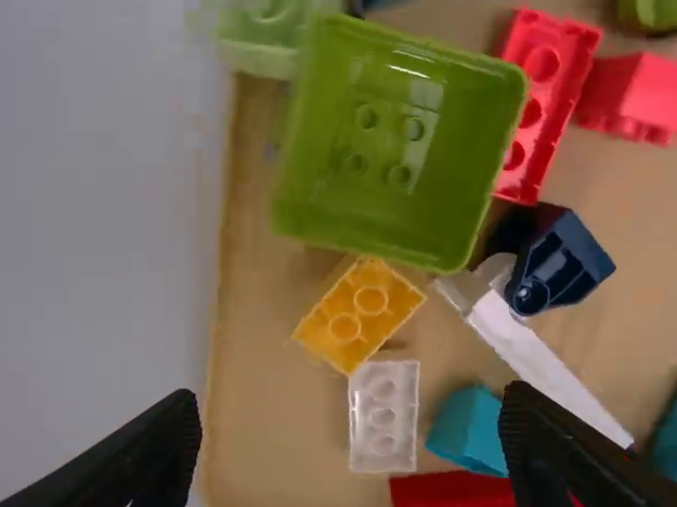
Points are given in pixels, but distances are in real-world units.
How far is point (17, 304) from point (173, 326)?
0.072m

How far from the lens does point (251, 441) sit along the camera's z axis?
22.2 cm

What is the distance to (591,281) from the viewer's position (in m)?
0.156

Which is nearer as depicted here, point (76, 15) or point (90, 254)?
point (76, 15)

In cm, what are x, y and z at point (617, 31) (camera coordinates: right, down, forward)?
(10.6, -8.4, 15.7)

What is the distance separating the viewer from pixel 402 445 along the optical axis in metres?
0.208

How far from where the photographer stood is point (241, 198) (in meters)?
0.180

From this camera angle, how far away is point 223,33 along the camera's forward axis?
0.137 meters

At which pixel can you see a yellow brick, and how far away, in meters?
(362, 313), 0.168 meters

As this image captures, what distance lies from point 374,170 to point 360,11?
0.055 meters

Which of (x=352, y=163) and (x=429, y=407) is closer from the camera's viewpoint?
(x=352, y=163)

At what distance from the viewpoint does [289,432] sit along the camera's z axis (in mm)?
220

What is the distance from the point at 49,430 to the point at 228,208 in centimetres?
15.9

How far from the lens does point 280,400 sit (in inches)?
8.41

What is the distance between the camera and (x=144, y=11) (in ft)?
0.521

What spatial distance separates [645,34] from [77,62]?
0.702ft

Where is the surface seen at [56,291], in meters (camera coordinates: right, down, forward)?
(-0.129, 0.018, 0.196)

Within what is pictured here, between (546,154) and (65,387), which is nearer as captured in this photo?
(546,154)
